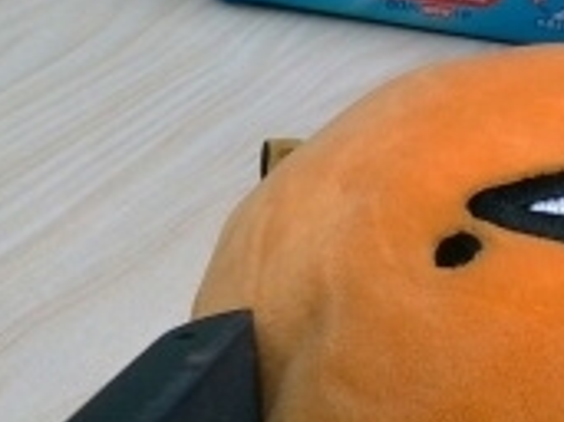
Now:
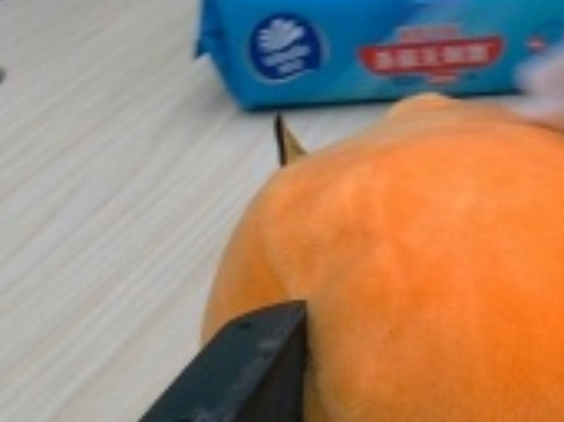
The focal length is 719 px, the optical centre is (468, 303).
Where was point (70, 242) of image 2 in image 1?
[12, 93]
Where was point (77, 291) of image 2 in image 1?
[18, 146]
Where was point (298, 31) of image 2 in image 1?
out of view
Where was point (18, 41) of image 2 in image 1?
out of view
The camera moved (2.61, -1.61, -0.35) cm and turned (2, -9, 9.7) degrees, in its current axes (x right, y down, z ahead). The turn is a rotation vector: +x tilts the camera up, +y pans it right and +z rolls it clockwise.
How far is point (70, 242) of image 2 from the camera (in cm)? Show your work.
In image 1: (12, 93)
Lens distortion: small
With the camera's turn undone = (12, 93) rotated by (-2, 9, -9.7) degrees = (136, 199)
Shift in x = 136 - 70 = 66 px
Pixels from centre = 136 - 468 = -332 px
Depth = (focal length * move right - pixels from centre * move ahead) / shift = (719 * 2.61 - (-332) * (-0.35)) / 66 = (1876.59 - 116.2) / 66 = 1760.39 / 66 = 26.7 cm
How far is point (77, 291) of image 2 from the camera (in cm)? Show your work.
In image 1: (18, 146)
Lens distortion: small
With the camera's turn undone = (18, 146) rotated by (-2, 9, -9.7) degrees = (148, 246)
Shift in x = 148 - 77 = 71 px
Pixels from centre = 148 - 468 = -320 px
Depth = (focal length * move right - pixels from centre * move ahead) / shift = (719 * 2.61 - (-320) * (-0.35)) / 71 = (1876.59 - 112) / 71 = 1764.59 / 71 = 24.9 cm
